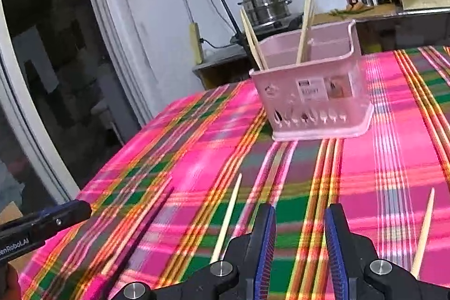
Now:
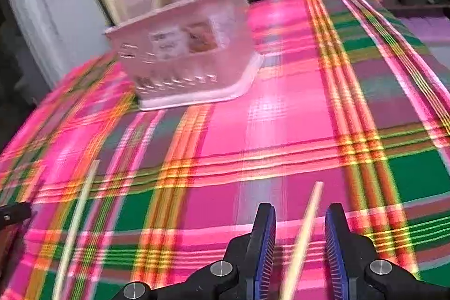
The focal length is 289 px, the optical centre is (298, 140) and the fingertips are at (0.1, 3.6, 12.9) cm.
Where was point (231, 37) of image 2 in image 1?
[359, 89]
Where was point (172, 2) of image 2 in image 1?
[317, 58]
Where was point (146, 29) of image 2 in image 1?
[293, 76]
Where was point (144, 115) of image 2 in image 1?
[279, 144]
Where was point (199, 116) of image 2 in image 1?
[334, 146]
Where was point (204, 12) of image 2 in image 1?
[343, 69]
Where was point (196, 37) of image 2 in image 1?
[335, 87]
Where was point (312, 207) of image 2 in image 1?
[429, 207]
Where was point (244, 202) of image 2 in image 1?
[382, 204]
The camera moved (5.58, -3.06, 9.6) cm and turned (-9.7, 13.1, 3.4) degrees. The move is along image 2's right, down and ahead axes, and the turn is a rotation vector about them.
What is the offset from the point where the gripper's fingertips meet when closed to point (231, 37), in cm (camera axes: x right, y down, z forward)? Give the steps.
In image 1: (359, 89)
Lens distortion: too large to triangulate
Depth by eye: about 26.7 cm
Right of the camera: about -6.6 cm
Down from the camera: about -10.2 cm
From the fingertips = (right, down, depth) - fingertips = (-6.6, -10.2, 26.7) - (0.1, 3.6, 12.9) = (-6.7, -13.8, 13.8) cm
Between the fingers? no
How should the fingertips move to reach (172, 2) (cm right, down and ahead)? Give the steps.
In image 1: (317, 58)
Lens distortion: too large to triangulate
Depth by eye: about 26.0 cm
Right of the camera: about -13.3 cm
Down from the camera: about -14.7 cm
From the fingertips = (right, down, depth) - fingertips = (-13.3, -14.7, 26.0) - (0.1, 3.6, 12.9) = (-13.4, -18.3, 13.1) cm
Between the fingers? no
